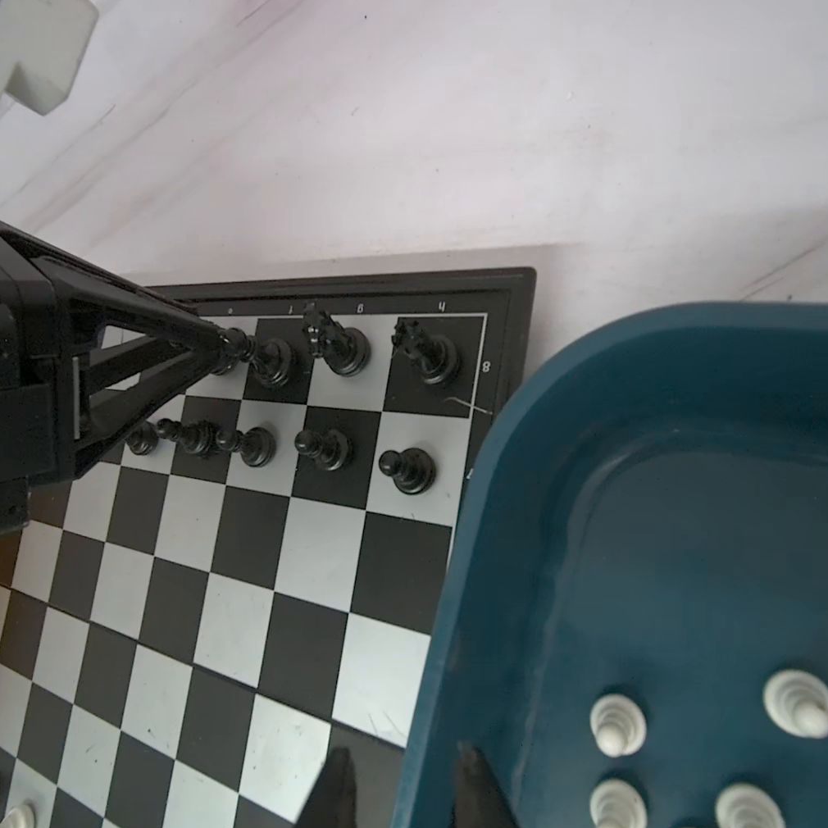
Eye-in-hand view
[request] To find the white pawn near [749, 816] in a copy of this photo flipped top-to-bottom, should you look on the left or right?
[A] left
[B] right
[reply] B
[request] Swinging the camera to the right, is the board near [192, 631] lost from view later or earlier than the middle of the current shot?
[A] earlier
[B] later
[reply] A
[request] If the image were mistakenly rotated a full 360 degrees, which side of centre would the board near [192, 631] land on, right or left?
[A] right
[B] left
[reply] B
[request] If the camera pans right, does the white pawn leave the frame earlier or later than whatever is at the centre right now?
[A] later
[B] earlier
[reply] A
